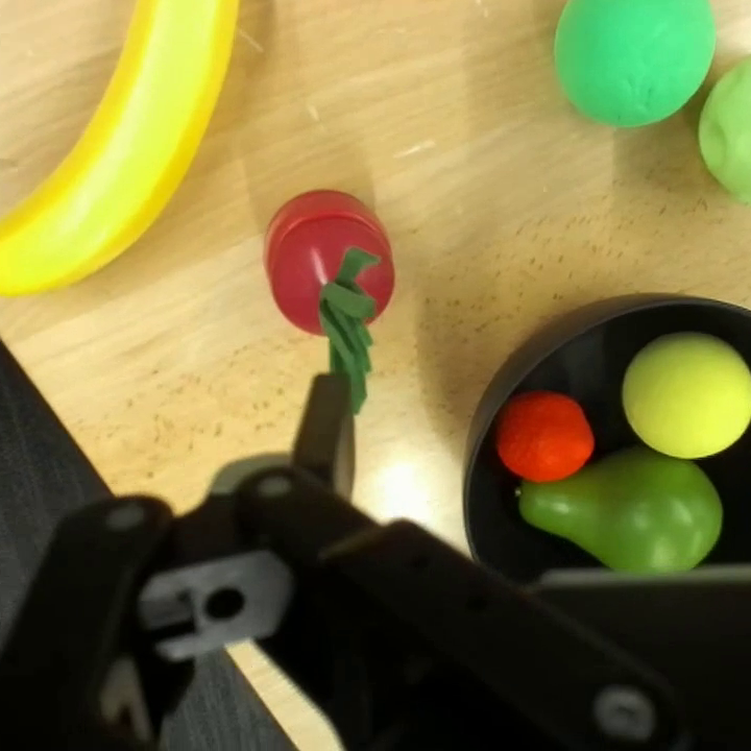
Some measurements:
Operator: Planning a pinch grasp on the red toy at pixel [547, 441]: how wide is it?
Robot: 1.7 inches
Operator: Out of the red toy at pixel [547, 441] and the green ball at pixel [634, 45], which is closer in?
Robot: the green ball
Operator: How far into the scene is the green toy at pixel [634, 507], counting from the camera?
Robot: 13.8 inches
Operator: Need depth of the yellow ball at pixel [689, 394] from the camera.
Robot: 13.4 inches
Operator: Estimate the true distance between the yellow ball at pixel [689, 394] and the red toy at pixel [547, 441].
Robot: 2.6 inches
